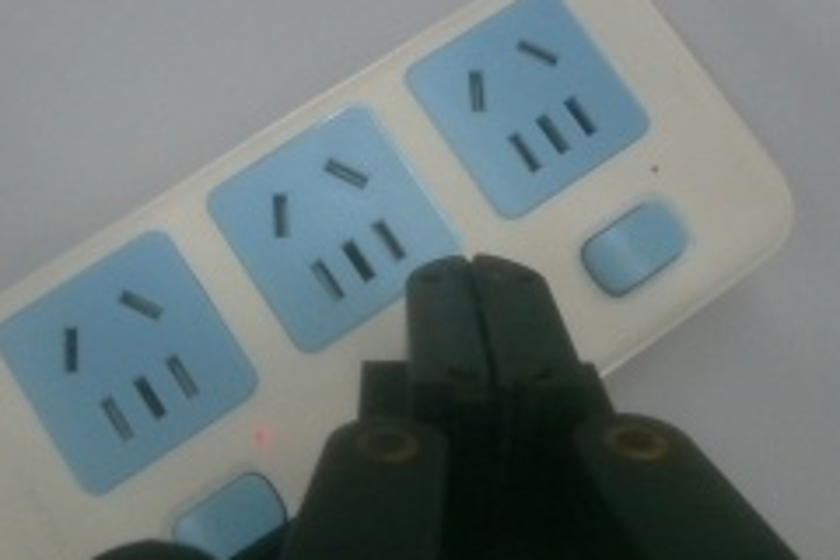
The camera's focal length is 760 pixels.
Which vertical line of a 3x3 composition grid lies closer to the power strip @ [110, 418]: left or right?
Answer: left
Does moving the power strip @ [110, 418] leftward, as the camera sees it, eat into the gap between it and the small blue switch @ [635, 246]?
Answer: no
